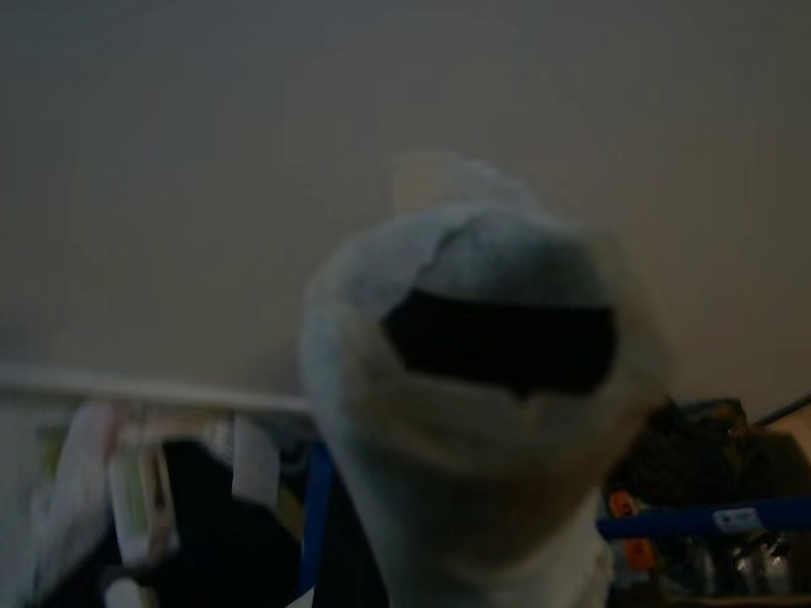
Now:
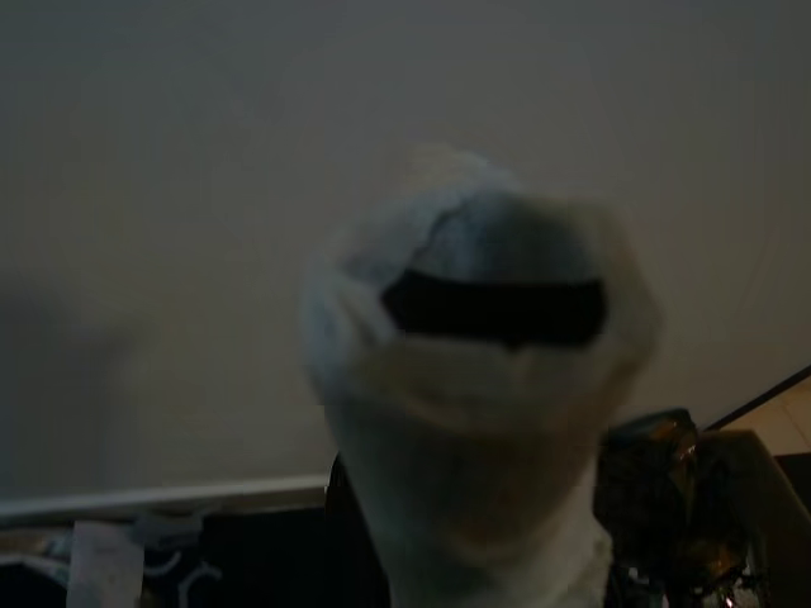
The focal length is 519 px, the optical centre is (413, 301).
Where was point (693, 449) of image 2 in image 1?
[742, 434]
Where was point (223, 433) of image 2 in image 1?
hidden
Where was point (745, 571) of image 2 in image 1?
[779, 540]
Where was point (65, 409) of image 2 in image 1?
[280, 311]
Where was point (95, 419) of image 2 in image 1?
[295, 324]
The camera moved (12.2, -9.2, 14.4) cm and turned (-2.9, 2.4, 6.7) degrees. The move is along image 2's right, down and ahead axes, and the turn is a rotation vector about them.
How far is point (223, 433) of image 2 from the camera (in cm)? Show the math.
Same point in image 1: hidden, so can't triangulate
Estimated depth ≈ 52.0 cm
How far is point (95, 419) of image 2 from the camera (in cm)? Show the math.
Same point in image 1: (295, 324)
Lens distortion: small
Without the rotation = (295, 324) rotated by (2.9, -2.4, -6.7) degrees = (274, 313)
Disparity in x = 274 − 95 = 179 px
Pixels from centre = 274 − 413 = -139 px
Depth = (focal length × move right − pixels from centre × move ahead) / disparity = (519 × 12.2 − (-139) × 14.4) / 179 = (6331.8 − (-2001.6)) / 179 = 8333.4 / 179 = 46.6 cm
